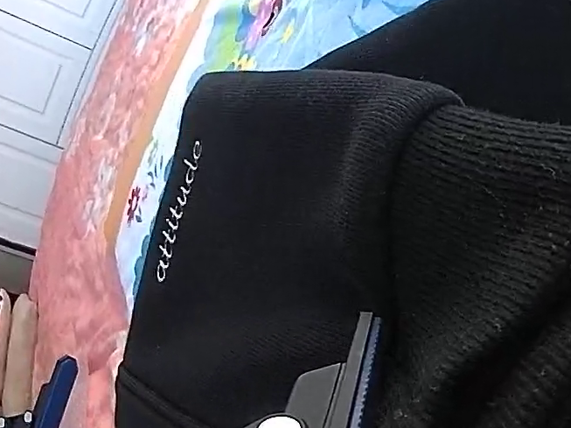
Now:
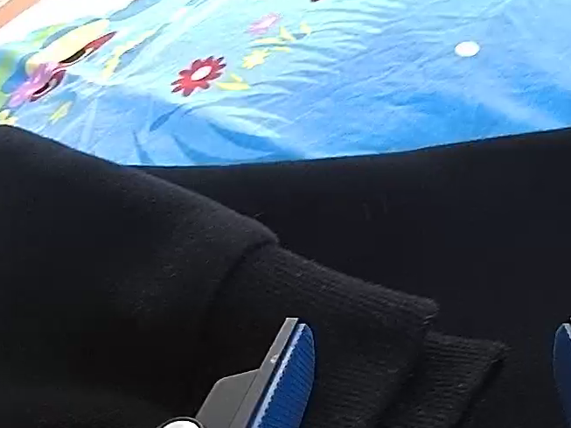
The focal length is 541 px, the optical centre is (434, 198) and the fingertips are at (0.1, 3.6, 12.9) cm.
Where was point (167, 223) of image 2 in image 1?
[344, 120]
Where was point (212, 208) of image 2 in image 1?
[383, 85]
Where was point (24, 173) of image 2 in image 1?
[222, 116]
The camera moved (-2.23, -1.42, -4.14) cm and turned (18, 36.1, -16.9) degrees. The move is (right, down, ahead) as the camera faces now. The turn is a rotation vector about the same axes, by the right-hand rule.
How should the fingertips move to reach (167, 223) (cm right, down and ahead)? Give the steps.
Match in image 1: (344, 120)
Lens distortion: too large to triangulate
Estimated depth ≈ 15.5 cm
Right of the camera ≈ -8.4 cm
Down from the camera ≈ 0.8 cm
Offset = (right, down, depth) − fingertips = (-8.4, 0.8, 15.5) − (0.1, 3.6, 12.9) = (-8.5, -2.8, 2.6) cm
Would closing now pinch that exact spot? no
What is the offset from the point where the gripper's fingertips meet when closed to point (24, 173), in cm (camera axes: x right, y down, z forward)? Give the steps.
Match in image 1: (222, 116)
Lens distortion: too large to triangulate
Estimated depth ≈ 17.3 cm
Right of the camera ≈ -16.7 cm
Down from the camera ≈ -1.0 cm
Offset = (right, down, depth) − fingertips = (-16.7, -1.0, 17.3) − (0.1, 3.6, 12.9) = (-16.8, -4.6, 4.4) cm
Would closing now pinch that exact spot? no
